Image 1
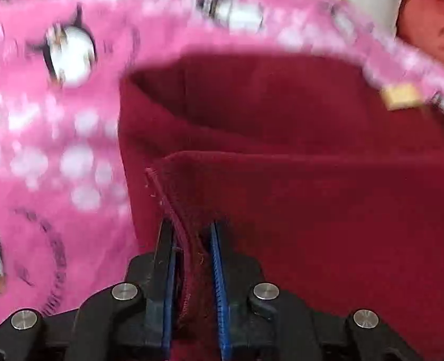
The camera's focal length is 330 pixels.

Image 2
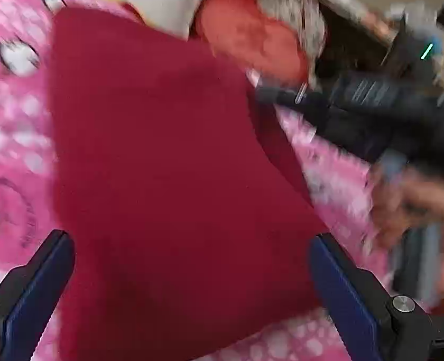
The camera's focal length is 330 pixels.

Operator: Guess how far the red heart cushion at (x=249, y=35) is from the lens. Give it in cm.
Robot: 89.1
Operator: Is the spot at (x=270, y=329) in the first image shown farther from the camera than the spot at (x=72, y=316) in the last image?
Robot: no
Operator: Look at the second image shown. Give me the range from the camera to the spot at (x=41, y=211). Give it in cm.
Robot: 18.8
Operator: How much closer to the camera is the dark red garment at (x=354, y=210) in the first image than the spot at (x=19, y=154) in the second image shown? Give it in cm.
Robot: 5.6
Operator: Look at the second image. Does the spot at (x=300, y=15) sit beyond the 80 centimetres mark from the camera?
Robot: yes
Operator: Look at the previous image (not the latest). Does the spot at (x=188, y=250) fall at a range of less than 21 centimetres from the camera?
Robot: yes
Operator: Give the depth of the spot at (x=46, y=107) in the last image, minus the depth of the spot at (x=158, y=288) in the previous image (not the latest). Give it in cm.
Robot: 13.9
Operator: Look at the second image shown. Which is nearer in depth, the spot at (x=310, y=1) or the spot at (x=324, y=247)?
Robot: spot at (x=324, y=247)
